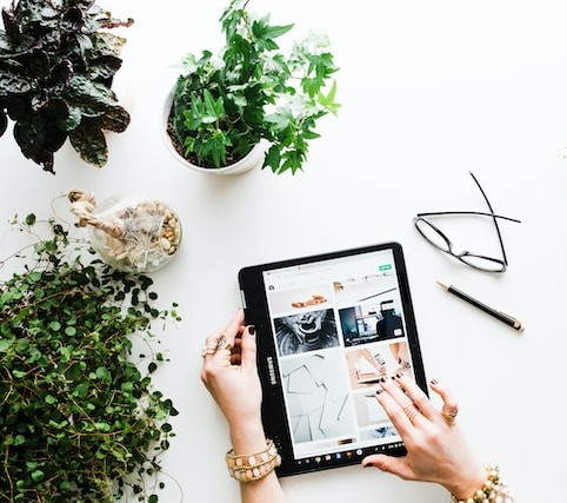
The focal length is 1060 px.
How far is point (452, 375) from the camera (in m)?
1.38
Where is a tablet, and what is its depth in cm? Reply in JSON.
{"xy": [331, 351], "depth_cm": 138.1}
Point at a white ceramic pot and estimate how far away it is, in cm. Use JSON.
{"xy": [227, 170], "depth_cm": 132.4}
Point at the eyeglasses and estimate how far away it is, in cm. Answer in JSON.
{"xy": [448, 244], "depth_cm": 138.0}
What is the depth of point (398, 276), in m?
1.38
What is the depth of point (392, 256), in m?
1.38
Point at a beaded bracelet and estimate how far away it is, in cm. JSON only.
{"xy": [253, 463], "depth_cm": 134.9}
